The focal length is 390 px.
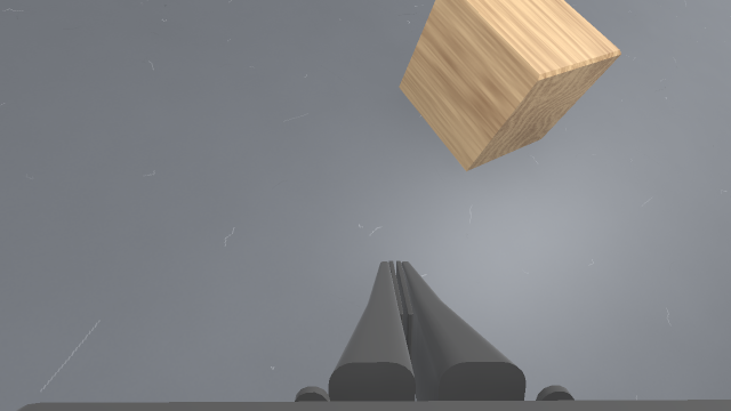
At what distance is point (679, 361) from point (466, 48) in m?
0.136

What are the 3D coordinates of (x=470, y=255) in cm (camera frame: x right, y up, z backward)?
(3.8, -1.8, -14.3)

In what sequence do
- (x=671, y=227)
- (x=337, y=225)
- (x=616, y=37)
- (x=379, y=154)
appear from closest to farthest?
(x=337, y=225) < (x=379, y=154) < (x=671, y=227) < (x=616, y=37)

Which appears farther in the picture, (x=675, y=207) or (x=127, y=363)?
(x=675, y=207)

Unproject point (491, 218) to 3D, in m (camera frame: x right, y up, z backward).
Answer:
(0.049, -0.005, -0.154)

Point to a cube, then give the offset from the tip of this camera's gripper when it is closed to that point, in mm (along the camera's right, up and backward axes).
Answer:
[501,72], offset (37, 68, -9)

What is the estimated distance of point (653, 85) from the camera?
9.61 inches

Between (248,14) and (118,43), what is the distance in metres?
0.057

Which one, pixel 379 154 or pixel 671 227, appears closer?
pixel 379 154

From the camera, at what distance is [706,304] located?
0.160 metres

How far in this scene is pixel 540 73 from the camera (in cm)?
12.3

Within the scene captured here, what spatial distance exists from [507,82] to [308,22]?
0.105 meters

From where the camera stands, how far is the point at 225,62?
0.162 m

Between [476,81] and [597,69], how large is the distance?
0.152ft

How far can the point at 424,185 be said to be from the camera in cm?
15.4

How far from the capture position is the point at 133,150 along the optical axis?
13.0 cm

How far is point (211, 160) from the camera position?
13.6 centimetres

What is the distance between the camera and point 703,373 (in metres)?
0.142
